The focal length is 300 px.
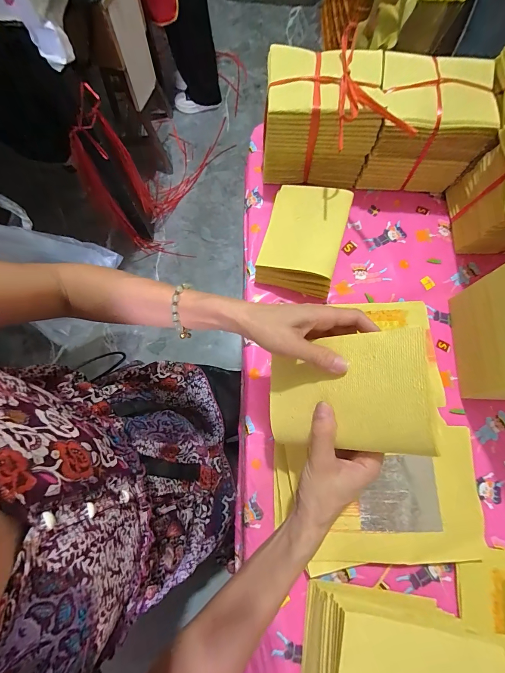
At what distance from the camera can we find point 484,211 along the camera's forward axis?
44.3 centimetres

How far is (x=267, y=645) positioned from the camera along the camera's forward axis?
0.365 meters

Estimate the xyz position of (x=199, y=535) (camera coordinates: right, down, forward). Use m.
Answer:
(-0.086, 0.324, 0.486)

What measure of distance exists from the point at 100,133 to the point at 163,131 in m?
0.694

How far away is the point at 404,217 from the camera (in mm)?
526

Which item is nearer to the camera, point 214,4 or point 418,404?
point 418,404

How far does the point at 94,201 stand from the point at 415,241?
1158mm

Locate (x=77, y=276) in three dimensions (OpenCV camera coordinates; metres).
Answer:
(-0.189, -0.064, 0.327)

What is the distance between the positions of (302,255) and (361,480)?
0.304 metres

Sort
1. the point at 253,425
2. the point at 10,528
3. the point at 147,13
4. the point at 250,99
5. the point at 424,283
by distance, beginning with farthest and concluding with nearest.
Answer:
the point at 250,99
the point at 147,13
the point at 424,283
the point at 253,425
the point at 10,528

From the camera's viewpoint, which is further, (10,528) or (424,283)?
(424,283)

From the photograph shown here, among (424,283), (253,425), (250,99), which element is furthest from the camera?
(250,99)

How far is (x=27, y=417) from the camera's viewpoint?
0.232 m

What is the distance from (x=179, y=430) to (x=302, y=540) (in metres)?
0.286

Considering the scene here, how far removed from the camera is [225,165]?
4.767ft

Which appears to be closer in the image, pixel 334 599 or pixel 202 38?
pixel 334 599

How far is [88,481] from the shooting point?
25.8 cm

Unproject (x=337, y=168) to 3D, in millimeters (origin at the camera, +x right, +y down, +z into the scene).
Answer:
(142, -279, 497)

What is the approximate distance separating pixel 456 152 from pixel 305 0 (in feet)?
6.492

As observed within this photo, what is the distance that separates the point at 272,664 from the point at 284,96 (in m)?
0.746

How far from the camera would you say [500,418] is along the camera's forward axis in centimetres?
44.3

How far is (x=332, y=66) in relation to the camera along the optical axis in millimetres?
428

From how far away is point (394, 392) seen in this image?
25.2 cm
